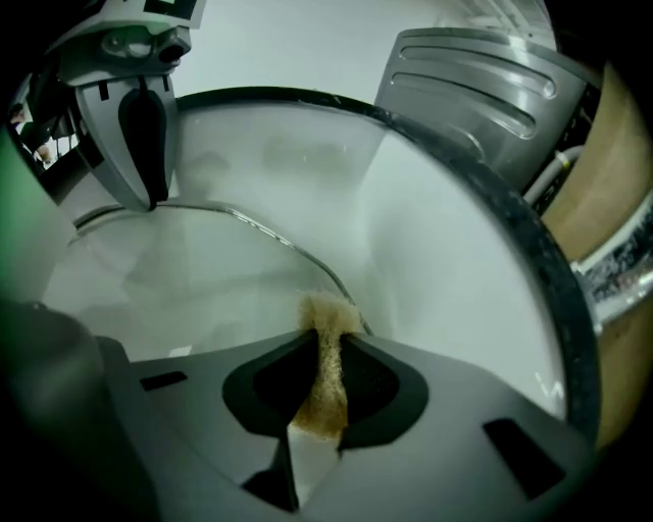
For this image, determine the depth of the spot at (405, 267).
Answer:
Around 114 mm.
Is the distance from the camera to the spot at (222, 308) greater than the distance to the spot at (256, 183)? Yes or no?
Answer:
No.
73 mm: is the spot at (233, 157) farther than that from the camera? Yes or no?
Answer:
Yes.
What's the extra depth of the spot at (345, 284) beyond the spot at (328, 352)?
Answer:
Around 59 mm.
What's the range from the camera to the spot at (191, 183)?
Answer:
Around 118 mm.
